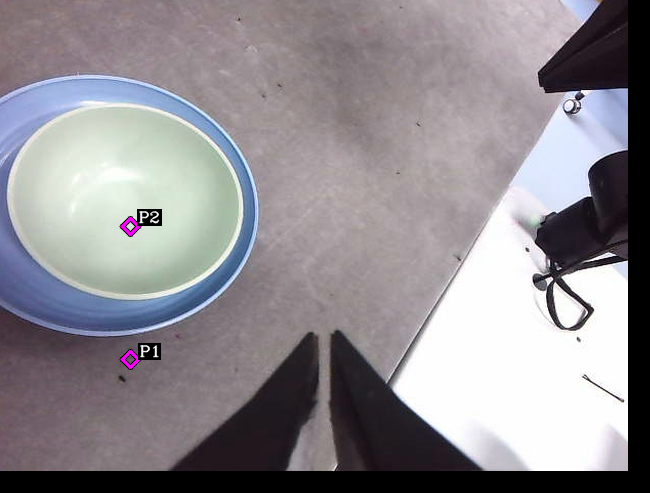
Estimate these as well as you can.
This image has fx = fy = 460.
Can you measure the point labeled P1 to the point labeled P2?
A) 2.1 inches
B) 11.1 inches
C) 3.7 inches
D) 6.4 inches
C
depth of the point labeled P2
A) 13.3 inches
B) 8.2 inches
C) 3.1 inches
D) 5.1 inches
A
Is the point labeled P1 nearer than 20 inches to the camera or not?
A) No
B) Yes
B
